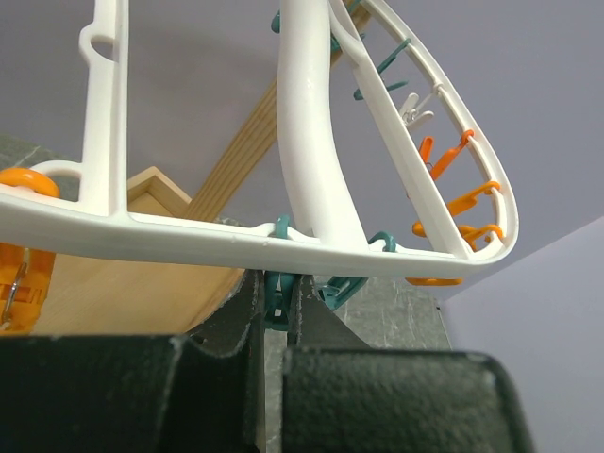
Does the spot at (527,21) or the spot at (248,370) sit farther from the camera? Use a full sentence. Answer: Of the spot at (527,21) and the spot at (248,370), the camera is farther from the spot at (527,21).
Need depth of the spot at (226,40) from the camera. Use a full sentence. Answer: The distance between the lens and the spot at (226,40) is 0.488 m.
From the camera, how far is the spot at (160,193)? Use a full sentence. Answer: The spot at (160,193) lies at roughly 0.638 m from the camera.
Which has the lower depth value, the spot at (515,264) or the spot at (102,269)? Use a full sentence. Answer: Of the spot at (515,264) and the spot at (102,269), the one in front from the camera's view is the spot at (102,269).
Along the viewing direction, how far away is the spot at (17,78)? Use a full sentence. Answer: The scene depth at the spot at (17,78) is 0.509 m.
